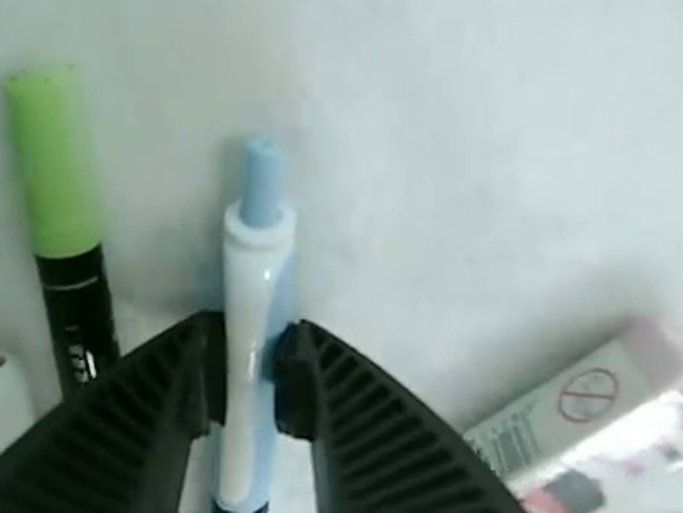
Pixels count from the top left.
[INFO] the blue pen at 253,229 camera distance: 5.1 in
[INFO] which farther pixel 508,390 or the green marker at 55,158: Pixel 508,390
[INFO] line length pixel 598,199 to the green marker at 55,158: 3.6 in
